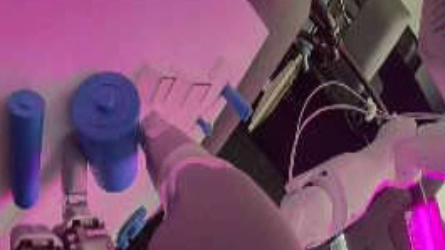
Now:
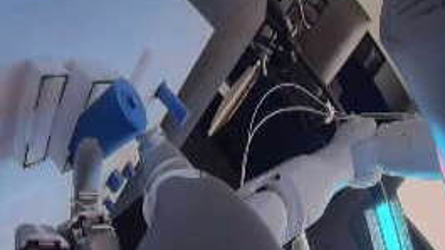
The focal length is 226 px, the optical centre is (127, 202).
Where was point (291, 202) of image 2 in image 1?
[336, 198]
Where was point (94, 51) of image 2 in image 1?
[187, 55]
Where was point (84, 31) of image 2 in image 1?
[184, 38]
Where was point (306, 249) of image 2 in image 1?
[344, 248]
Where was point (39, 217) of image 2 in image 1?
[117, 202]
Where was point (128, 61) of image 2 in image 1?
[207, 63]
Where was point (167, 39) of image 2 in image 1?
[235, 43]
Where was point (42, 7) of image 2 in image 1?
[162, 16]
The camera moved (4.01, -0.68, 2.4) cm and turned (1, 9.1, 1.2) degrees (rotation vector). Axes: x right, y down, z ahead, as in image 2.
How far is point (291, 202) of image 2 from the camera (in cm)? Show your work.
Same point in image 1: (336, 198)
Lens distortion: too large to triangulate
Depth by eye: about 31.0 cm
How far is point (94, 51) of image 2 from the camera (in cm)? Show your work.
Same point in image 1: (187, 55)
Lens distortion: too large to triangulate
Depth by eye: about 13.6 cm
